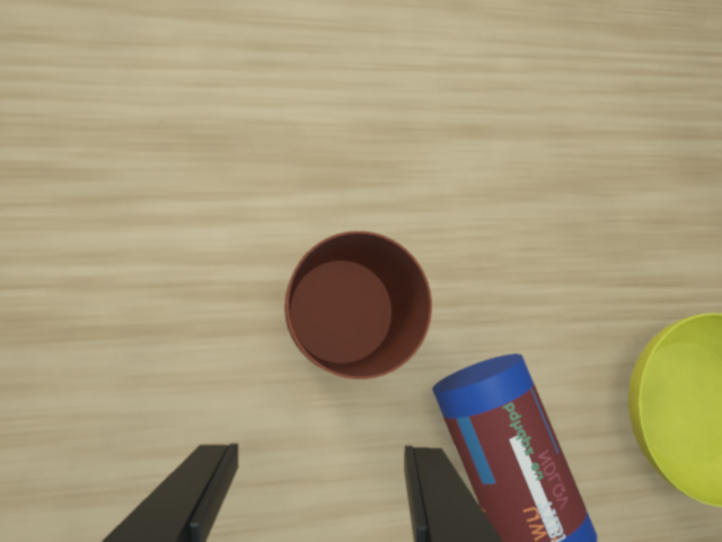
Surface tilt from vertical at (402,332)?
5 degrees
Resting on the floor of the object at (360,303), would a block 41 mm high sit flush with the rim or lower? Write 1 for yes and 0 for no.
1
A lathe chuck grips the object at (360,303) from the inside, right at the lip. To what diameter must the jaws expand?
68 mm
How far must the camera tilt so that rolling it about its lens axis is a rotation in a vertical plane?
77 degrees
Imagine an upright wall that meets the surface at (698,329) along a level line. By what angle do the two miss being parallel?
41 degrees
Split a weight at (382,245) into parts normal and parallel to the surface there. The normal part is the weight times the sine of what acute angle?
2 degrees
